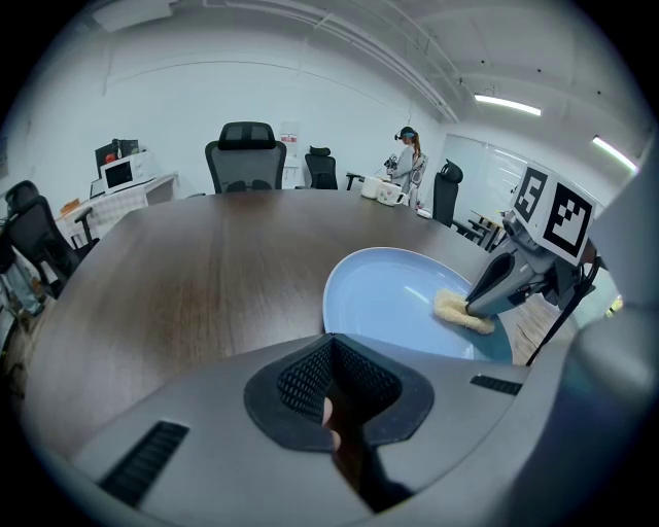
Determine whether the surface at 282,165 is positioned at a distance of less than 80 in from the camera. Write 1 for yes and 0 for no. 1
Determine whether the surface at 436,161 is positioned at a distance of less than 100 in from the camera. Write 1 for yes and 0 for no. 0
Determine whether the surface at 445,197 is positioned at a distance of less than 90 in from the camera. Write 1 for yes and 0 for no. 1
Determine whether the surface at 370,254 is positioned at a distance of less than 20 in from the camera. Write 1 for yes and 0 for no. 1
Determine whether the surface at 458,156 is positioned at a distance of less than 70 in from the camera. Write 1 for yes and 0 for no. 0
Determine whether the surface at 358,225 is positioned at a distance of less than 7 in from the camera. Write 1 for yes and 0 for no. 0
